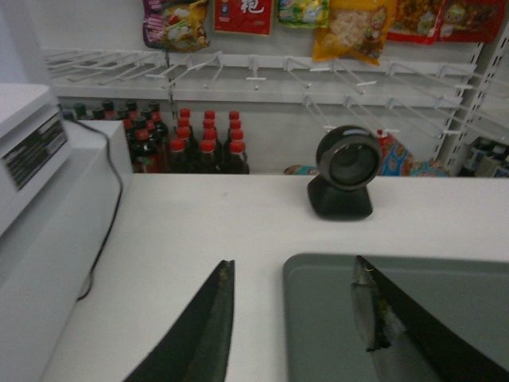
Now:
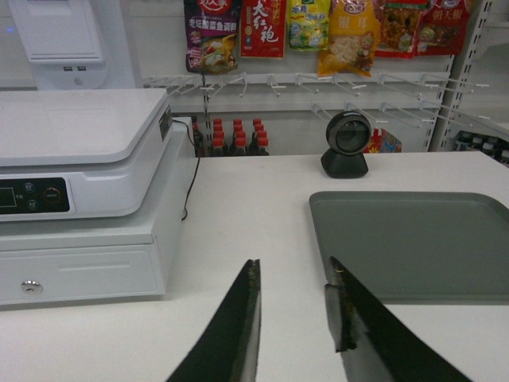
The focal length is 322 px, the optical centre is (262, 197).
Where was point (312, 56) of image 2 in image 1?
[307, 35]
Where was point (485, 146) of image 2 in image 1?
[508, 158]
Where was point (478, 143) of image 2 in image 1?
[499, 154]
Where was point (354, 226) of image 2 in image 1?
[349, 325]
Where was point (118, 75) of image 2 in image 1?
out of view
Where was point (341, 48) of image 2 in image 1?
[344, 26]
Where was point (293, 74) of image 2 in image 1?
[282, 57]
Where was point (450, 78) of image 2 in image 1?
[475, 72]
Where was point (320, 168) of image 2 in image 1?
[306, 201]
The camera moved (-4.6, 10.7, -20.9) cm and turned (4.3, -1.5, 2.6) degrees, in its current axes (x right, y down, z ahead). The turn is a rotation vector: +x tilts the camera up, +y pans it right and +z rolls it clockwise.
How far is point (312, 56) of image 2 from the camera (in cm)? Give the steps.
In image 1: (307, 35)
Lens distortion: small
With the camera's turn undone = (307, 35) rotated by (-4.3, 1.5, -2.6) degrees = (307, 62)
Shift in y = 62 − 56 = 6 px, too small to triangulate
Depth ≈ 109.2 cm
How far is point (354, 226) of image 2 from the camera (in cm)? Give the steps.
In image 1: (349, 325)
Lens distortion: small
With the camera's turn undone = (349, 325) rotated by (-4.3, 1.5, -2.6) degrees = (368, 351)
Shift in y = 351 − 226 = 125 px
Pixels from centre = 351 − 197 = 154 px
Depth = (focal length × move down − pixels from centre × move ahead) / shift = (322 × 10.7 − 154 × (-20.9)) / 125 = (3445.4 − (-3218.6)) / 125 = 6664 / 125 = 53.3 cm
